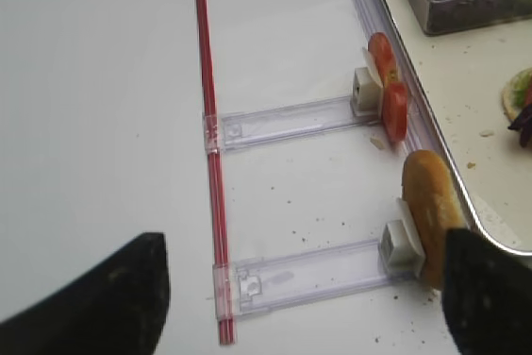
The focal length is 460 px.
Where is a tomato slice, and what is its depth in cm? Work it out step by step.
Position in the image: (394, 94)
Opposite edges: (393, 143), (395, 82)
Span in the image = √((395 − 393)² + (143 − 82)²) = 61 px
Real span ≈ 4.7 cm
Depth = focal length × real span ÷ span in the image = 460 × 4.7 ÷ 61 = 35.4 cm
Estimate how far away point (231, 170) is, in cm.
38.5
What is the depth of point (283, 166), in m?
0.38
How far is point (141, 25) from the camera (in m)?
0.49
